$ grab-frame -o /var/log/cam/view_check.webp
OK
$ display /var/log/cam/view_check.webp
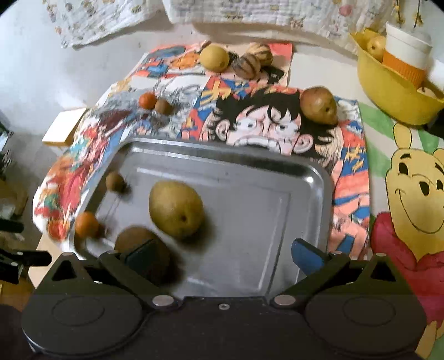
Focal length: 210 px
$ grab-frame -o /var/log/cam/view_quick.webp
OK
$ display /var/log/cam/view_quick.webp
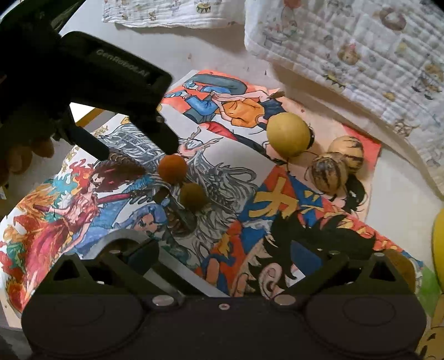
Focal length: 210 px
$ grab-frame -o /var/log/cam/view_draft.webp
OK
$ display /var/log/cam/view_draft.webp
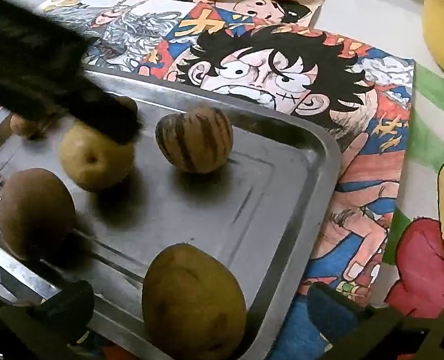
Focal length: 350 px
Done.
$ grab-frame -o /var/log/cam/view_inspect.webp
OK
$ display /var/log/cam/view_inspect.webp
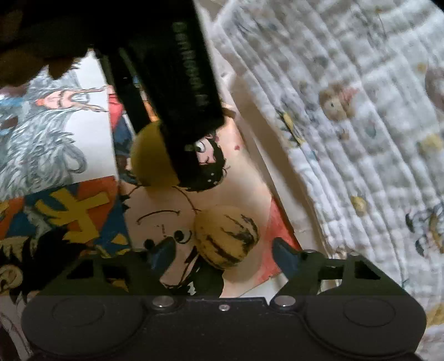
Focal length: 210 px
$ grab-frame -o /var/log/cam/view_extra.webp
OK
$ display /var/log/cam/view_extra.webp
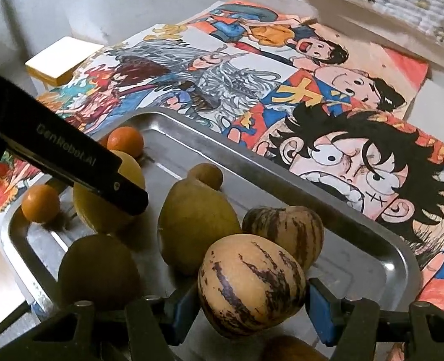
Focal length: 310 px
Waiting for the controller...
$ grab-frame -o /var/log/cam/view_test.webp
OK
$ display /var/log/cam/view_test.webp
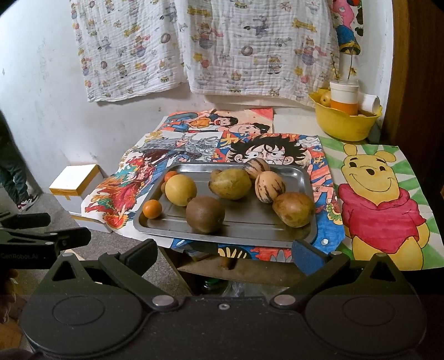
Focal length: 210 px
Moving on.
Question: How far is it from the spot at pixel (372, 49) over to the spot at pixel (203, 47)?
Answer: Close to 0.519 m.

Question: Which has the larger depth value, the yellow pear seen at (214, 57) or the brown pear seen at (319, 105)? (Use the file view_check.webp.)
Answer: The yellow pear.

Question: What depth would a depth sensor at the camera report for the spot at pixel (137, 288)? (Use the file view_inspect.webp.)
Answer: It's about 0.060 m away.

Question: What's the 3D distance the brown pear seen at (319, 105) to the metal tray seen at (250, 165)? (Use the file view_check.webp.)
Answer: About 0.121 m.

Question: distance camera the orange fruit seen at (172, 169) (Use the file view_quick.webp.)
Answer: Close to 0.221 m.

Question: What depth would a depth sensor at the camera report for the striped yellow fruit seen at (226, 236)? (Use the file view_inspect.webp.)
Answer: Around 0.146 m.

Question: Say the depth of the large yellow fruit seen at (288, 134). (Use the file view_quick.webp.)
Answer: Looks like 0.234 m.

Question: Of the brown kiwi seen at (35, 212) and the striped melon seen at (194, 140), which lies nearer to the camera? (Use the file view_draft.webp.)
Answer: The brown kiwi is the nearer one.

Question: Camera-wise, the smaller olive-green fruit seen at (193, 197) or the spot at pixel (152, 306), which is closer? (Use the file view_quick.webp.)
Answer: Should be the spot at pixel (152, 306).

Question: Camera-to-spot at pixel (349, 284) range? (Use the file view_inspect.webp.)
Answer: Roughly 0.059 m from the viewpoint.

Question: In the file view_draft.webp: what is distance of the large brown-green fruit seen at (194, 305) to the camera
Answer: Somewhere near 0.127 m.

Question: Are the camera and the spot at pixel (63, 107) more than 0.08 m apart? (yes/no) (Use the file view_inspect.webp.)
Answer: Yes.

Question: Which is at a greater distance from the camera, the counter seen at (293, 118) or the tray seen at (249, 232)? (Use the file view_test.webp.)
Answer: The counter is the more distant one.

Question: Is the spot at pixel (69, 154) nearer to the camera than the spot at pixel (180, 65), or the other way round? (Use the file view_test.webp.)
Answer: The spot at pixel (180, 65) is the nearer one.

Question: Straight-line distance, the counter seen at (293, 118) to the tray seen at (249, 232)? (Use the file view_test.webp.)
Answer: 0.451 m or so.

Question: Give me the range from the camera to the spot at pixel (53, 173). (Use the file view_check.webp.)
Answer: Its depth is about 0.296 m.

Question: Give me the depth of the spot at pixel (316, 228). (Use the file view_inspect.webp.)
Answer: Maybe 0.175 m.

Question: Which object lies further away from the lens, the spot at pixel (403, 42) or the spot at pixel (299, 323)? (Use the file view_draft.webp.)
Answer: The spot at pixel (403, 42) sits farther back.

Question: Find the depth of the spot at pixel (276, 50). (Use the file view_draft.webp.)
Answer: Looks like 0.337 m.

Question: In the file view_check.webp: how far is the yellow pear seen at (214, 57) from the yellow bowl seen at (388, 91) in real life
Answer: Somewhere around 0.300 m.

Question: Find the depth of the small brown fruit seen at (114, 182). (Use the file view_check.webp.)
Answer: It's roughly 0.244 m from the lens.

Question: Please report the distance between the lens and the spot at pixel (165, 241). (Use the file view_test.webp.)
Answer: 0.316 m, roughly.

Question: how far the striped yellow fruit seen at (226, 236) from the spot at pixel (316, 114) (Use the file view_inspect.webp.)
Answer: Looks like 0.116 m.

